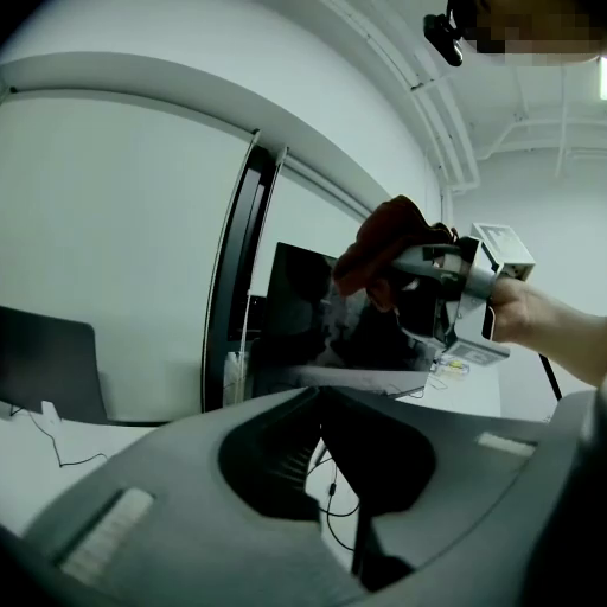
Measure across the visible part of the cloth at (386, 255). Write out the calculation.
Physical span ≈ 12.4 cm
Edge pixels: (349, 295), (422, 218)
Span in the image = √((422 − 349)² + (295 − 218)²) = 106 px
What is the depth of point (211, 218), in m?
0.514
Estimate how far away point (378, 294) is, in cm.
21.1
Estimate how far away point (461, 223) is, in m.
1.759
